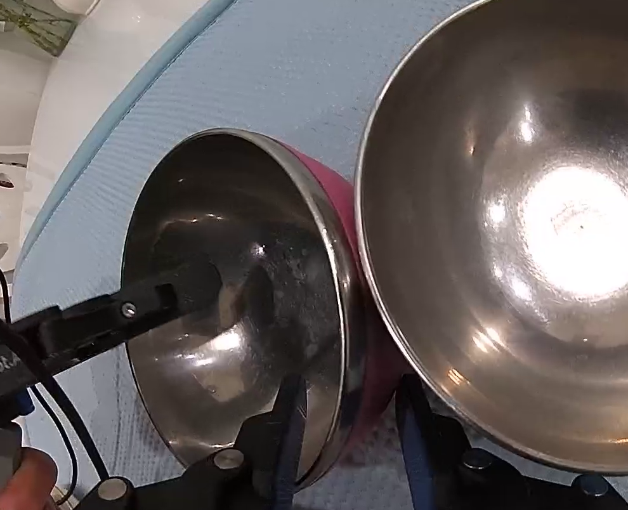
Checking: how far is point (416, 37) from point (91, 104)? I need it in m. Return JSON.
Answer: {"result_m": 0.438}
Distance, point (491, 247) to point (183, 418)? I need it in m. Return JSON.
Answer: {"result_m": 0.151}
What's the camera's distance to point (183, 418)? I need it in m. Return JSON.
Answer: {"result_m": 0.163}
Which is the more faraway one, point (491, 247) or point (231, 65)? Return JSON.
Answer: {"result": "point (231, 65)"}
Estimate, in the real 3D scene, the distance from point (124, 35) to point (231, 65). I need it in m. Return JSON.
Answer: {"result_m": 0.323}
